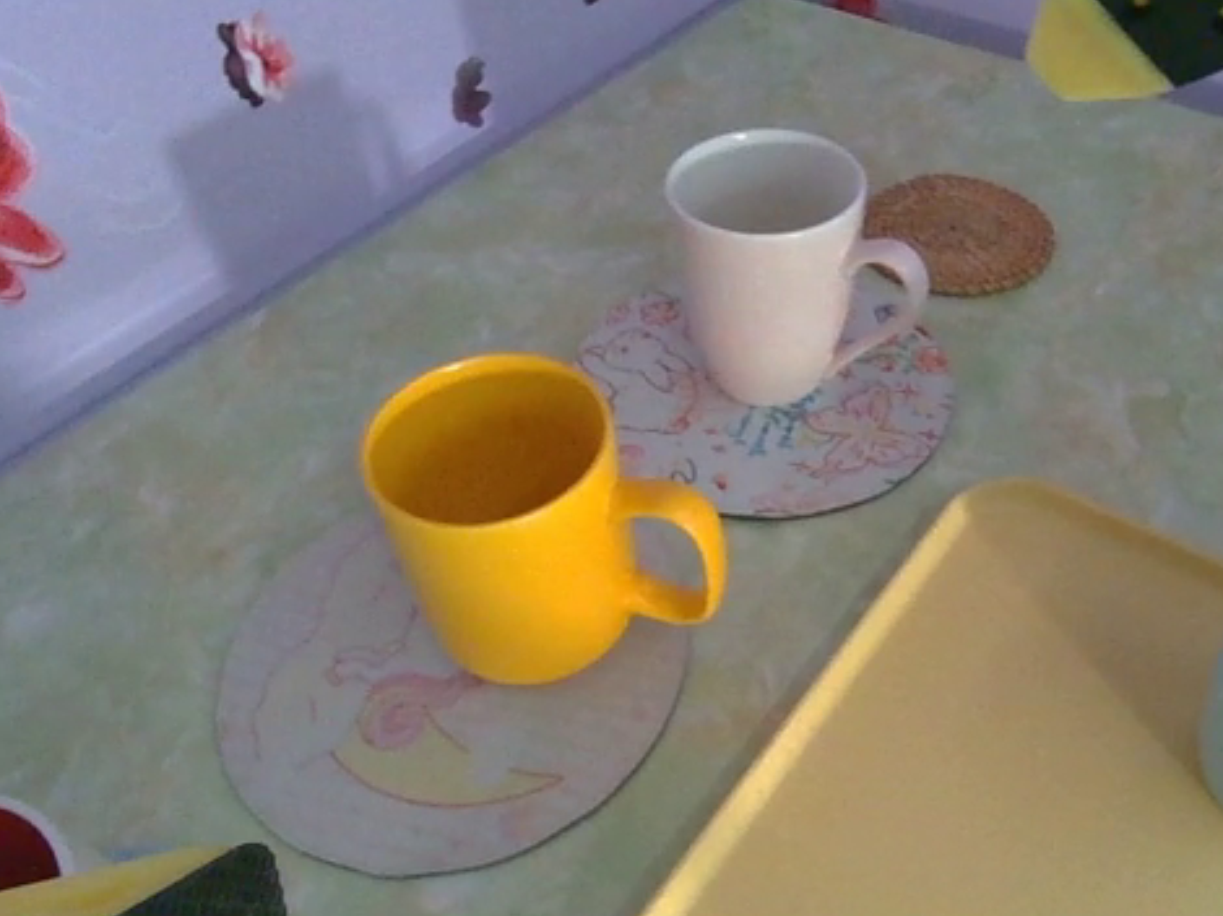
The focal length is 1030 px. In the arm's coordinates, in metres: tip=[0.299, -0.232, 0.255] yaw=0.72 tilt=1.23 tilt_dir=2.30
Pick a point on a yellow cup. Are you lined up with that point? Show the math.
Yellow cup: pixel (490, 464)
Going straight down, the gripper lands: below the picture
Gap right in the picture ≈ -0.112 m
Gap up in the picture ≈ 0.220 m
Picture right, in the arm's axes = (cos(yaw), sin(yaw)) = (cos(0.72), sin(0.72)) = (0.752, 0.659)
Picture up, in the arm's axes = (-sin(yaw), cos(yaw)) = (-0.659, 0.752)
Move = gap right · picture right + gap up · picture up = -0.112 · (0.752, 0.659) + 0.220 · (-0.659, 0.752) = (-0.229, 0.092) m
Target = tip + move = (0.299, -0.232) + (-0.229, 0.092) = (0.070, -0.140) m
Length of the move = √((-0.229)² + 0.092²) = 0.247 m
Lined up (within 0.02 m)? 0.247 ≥ 0.02, so no
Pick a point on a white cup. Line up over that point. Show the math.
White cup: pixel (768, 204)
Going straight down, the gripper lands: below the picture
Gap right in the picture ≈ -0.011 m
Gap up in the picture ≈ 0.366 m
Picture right, in the arm's axes = (cos(yaw), sin(yaw)) = (cos(0.72), sin(0.72)) = (0.752, 0.659)
Picture up, in the arm's axes = (-sin(yaw), cos(yaw)) = (-0.659, 0.752)
Move = gap right · picture right + gap up · picture up = -0.011 · (0.752, 0.659) + 0.366 · (-0.659, 0.752) = (-0.249, 0.268) m
Target = tip + move = (0.299, -0.232) + (-0.249, 0.268) = (0.050, 0.036) m
Length of the move = √((-0.249)² + 0.268²) = 0.366 m
Already lined up (within 0.02 m)? 0.366 ≥ 0.02, so no
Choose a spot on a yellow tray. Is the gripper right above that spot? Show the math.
Yellow tray: pixel (971, 914)
Going straight down, the gripper lands: below the picture
Gap right in the picture ≈ 0.054 m
Gap up in the picture ≈ 0.079 m
Picture right, in the arm's axes = (cos(yaw), sin(yaw)) = (cos(0.72), sin(0.72)) = (0.752, 0.659)
Picture up, in the arm's axes = (-sin(yaw), cos(yaw)) = (-0.659, 0.752)
Move = gap right · picture right + gap up · picture up = 0.054 · (0.752, 0.659) + 0.079 · (-0.659, 0.752) = (-0.011, 0.095) m
Target = tip + move = (0.299, -0.232) + (-0.011, 0.095) = (0.288, -0.137) m
Length of the move = √((-0.011)² + 0.095²) = 0.096 m
Lined up (within 0.02 m)? 0.096 ≥ 0.02, so no
